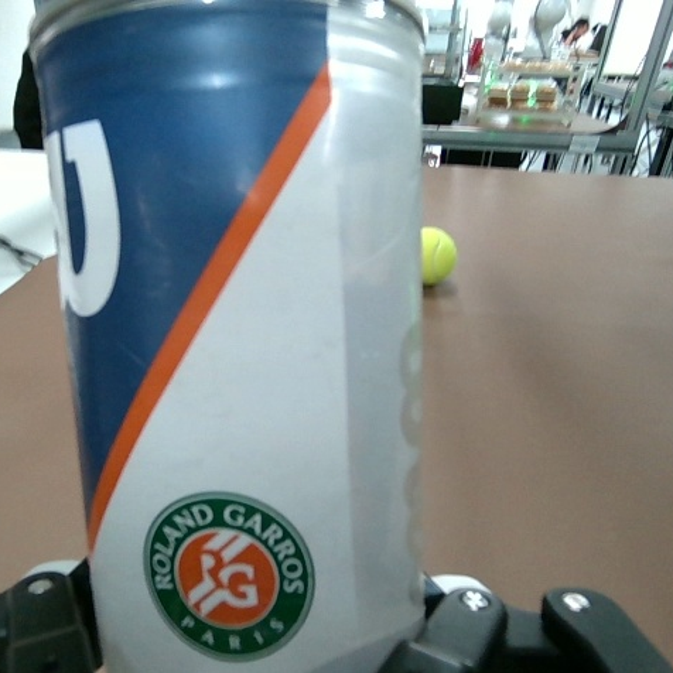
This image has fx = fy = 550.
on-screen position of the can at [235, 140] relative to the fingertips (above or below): above
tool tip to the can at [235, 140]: 0.125 metres
